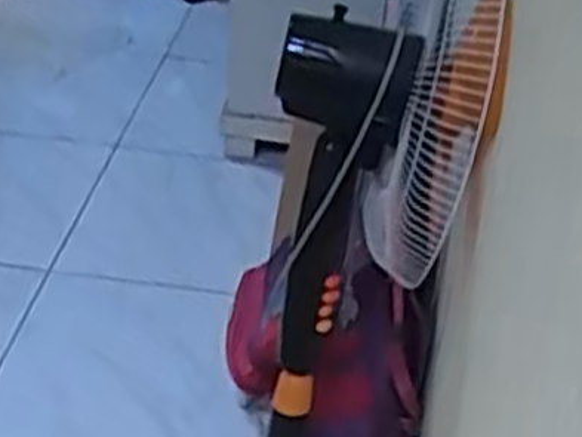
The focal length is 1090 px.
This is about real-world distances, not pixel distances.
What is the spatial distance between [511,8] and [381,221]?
40.4cm

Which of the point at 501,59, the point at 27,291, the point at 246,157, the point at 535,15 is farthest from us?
the point at 246,157

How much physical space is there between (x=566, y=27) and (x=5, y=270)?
1.656 meters

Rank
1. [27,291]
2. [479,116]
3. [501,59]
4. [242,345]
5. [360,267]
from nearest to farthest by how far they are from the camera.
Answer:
[501,59]
[479,116]
[360,267]
[242,345]
[27,291]

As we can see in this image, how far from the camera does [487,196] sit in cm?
119.0

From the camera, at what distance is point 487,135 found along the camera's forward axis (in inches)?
43.87

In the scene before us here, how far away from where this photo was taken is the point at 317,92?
1160mm

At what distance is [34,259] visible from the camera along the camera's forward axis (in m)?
2.195

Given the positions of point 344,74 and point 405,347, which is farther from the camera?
point 405,347

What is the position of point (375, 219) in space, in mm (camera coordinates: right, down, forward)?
(96, 2, 1243)

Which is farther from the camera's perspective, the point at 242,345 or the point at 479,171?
the point at 242,345

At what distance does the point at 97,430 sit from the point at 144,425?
0.323 feet

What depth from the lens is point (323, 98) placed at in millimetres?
1153

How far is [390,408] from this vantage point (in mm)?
1676

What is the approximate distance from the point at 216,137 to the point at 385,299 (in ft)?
3.728

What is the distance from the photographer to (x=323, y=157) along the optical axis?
4.217ft

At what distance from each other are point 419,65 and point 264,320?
25.64 inches

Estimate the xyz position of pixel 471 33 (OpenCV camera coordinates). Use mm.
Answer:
(172, -176, 1044)

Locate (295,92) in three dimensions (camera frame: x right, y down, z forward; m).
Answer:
(0.005, -0.134, 1.175)

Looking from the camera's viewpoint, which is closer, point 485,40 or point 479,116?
point 485,40

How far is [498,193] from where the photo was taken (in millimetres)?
1160

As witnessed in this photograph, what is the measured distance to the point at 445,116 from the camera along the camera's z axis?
3.699 ft

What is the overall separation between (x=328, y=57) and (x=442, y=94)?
0.129 meters
